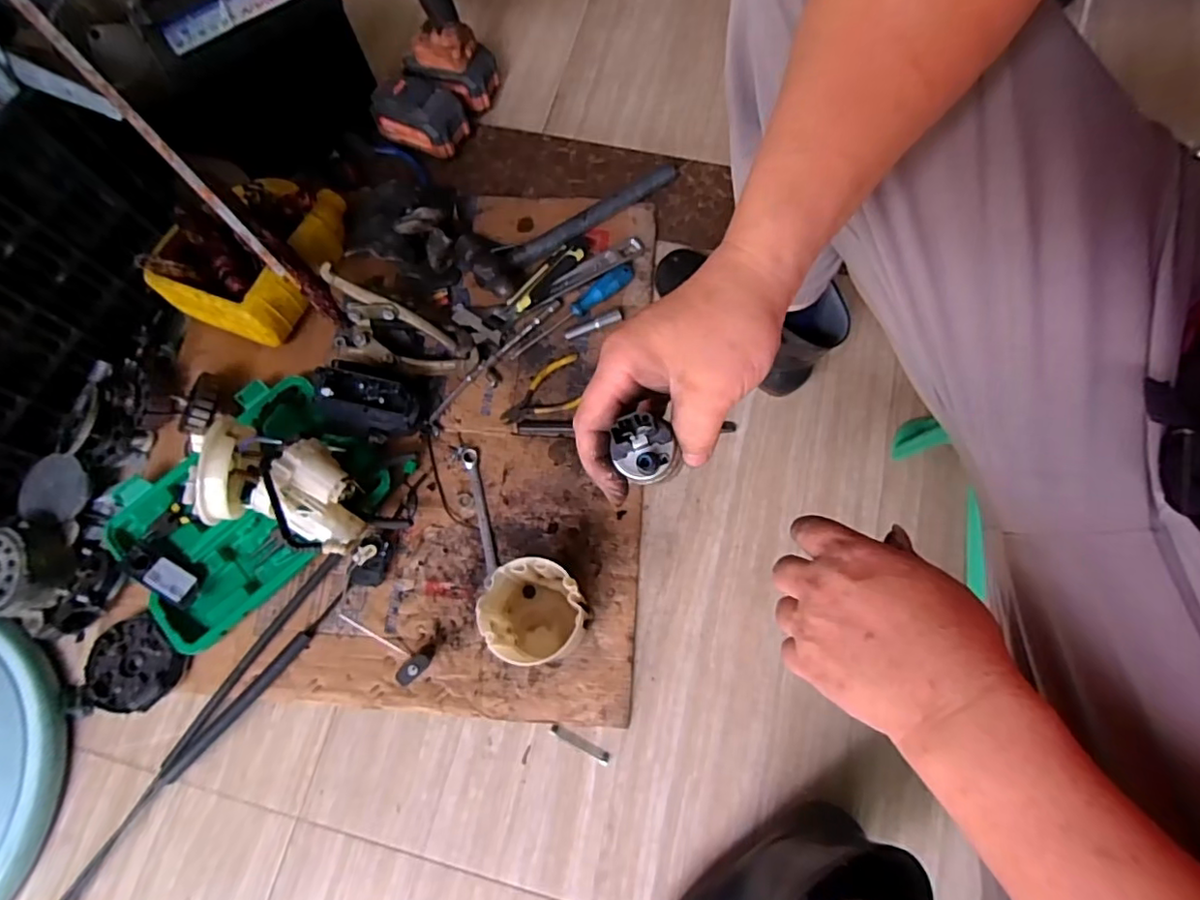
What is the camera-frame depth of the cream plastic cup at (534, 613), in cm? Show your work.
Edges: (475, 612), (589, 612)
Physical span across the line of sight ≈ 12.1 cm
Span in pixels = 589 − 475 = 114 px
Focal length ≈ 590 px
Depth = focal length × physical span ÷ span in pixels = 590 × 12.1 ÷ 114 = 62.6 cm
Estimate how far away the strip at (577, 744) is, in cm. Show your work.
Edges: (550, 725), (610, 761)
Physical span across the line of sight ≈ 7.6 cm
Span in pixels = √((610 − 550)² + (761 − 725)²) = 70 px
Depth = focal length × physical span ÷ span in pixels = 590 × 7.6 ÷ 70 = 64.1 cm
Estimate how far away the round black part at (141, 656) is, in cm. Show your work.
Edges: (83, 704), (164, 634)
Physical span across the line of sight ≈ 12.1 cm
Span in pixels = √((164 − 83)² + (704 − 634)²) = 107 px
Depth = focal length × physical span ÷ span in pixels = 590 × 12.1 ÷ 107 = 66.7 cm
